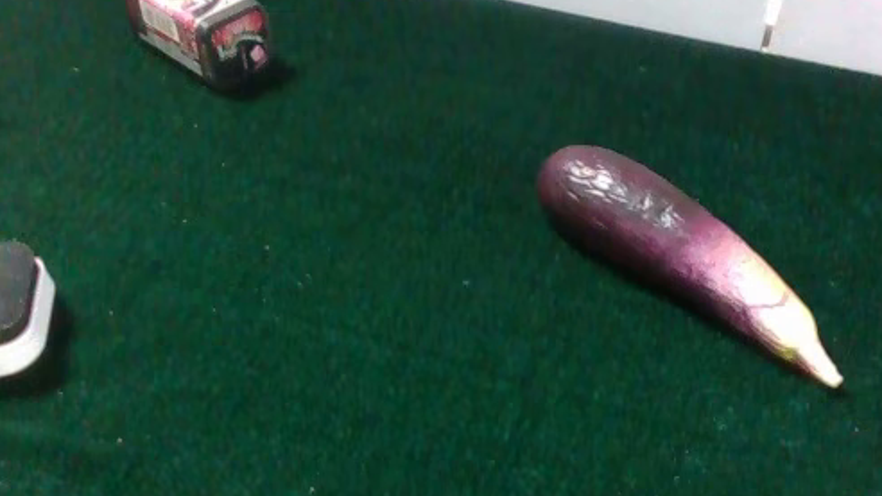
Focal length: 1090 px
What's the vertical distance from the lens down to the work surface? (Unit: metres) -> Approx. 0.376 metres
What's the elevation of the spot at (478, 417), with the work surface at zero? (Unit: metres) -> Approx. 0.000 metres
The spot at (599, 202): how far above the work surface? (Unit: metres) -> Approx. 0.034 metres
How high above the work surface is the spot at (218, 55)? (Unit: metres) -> Approx. 0.024 metres
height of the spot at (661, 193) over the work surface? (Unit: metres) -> Approx. 0.042 metres
